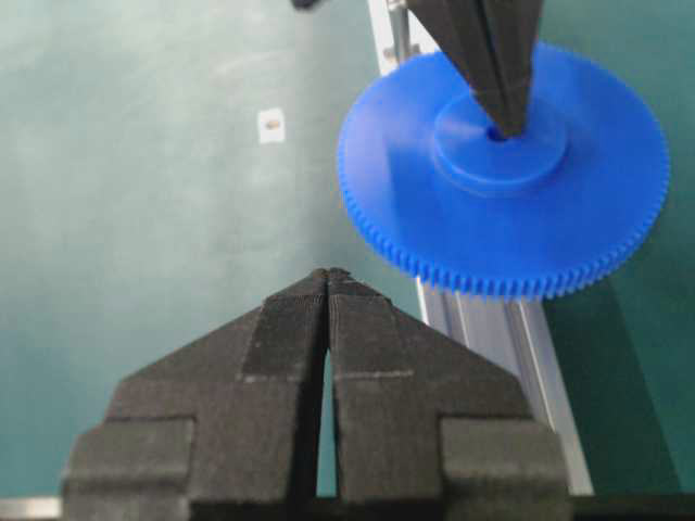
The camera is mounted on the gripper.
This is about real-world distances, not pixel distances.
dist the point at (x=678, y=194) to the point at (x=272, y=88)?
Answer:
~26.2 cm
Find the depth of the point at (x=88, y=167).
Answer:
The camera is 46.5 cm from the point at (x=88, y=167).
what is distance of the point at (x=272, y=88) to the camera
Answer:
47.7 cm or so.
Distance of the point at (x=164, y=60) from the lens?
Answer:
Close to 50.9 cm.
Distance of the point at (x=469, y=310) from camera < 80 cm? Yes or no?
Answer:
yes
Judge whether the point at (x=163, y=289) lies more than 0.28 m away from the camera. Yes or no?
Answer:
yes
